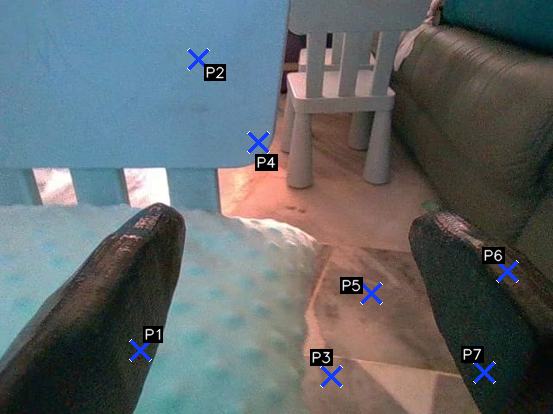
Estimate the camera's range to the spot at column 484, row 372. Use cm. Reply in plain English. The spot at column 484, row 372 sits 7 cm from the camera.
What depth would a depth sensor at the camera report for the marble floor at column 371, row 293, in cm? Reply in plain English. The marble floor at column 371, row 293 has a depth from the camera of 78 cm.
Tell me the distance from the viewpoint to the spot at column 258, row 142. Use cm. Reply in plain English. The range from the camera to the spot at column 258, row 142 is 30 cm.
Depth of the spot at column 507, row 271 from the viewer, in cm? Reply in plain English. Relative to the camera, the spot at column 507, row 271 sits at a depth of 7 cm.
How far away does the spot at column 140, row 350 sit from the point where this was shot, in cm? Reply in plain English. Relative to the camera, the spot at column 140, row 350 sits at a depth of 7 cm.
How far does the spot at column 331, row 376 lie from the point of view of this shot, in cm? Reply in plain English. In camera coordinates, the spot at column 331, row 376 has a depth of 64 cm.
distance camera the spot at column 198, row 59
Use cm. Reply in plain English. By my estimate, the spot at column 198, row 59 is 27 cm from the camera.
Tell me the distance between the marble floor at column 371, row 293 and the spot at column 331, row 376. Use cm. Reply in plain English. The actual distance between the marble floor at column 371, row 293 and the spot at column 331, row 376 is close to 22 cm.
